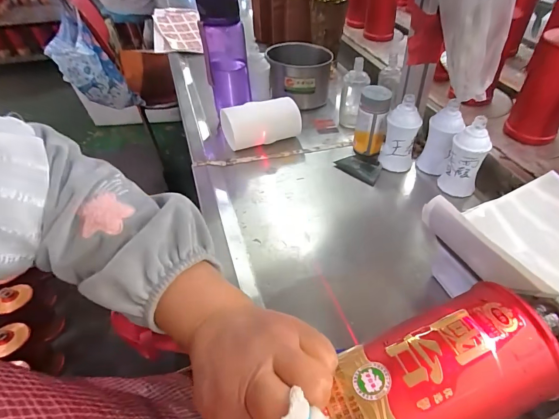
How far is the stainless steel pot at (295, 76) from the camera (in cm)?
72.2
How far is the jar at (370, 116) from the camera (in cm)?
58.3
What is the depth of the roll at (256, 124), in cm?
60.1
